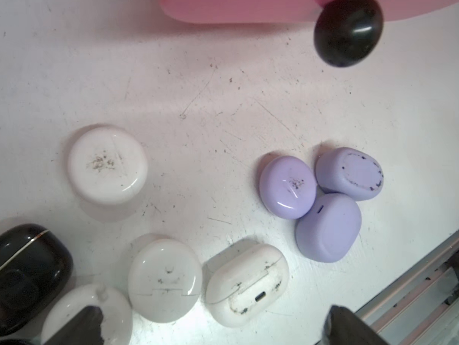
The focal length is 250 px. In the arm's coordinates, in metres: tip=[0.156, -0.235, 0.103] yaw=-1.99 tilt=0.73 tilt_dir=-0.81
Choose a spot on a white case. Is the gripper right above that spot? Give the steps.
White case: pixel (120, 321)
Where the gripper would land: (177, 284)
Gap right in the image ≈ -0.033 m
Gap up in the image ≈ -0.019 m
Image right, in the arm's axes = (cos(yaw), sin(yaw)) = (cos(-1.99), sin(-1.99)) = (-0.407, -0.913)
Image up, in the arm's axes = (-sin(yaw), cos(yaw)) = (0.913, -0.407)
Move = gap right × image right + gap up × image up = -0.033 × (-0.407, -0.913) + (-0.019) × (0.913, -0.407) = (-0.004, 0.038) m
Goal = tip + move = (0.156, -0.235) + (-0.004, 0.038) = (0.152, -0.197) m
Distance to move = √((-0.004)² + 0.038²) = 0.038 m
Lined up (within 0.02 m)? 0.038 ≥ 0.02, so no
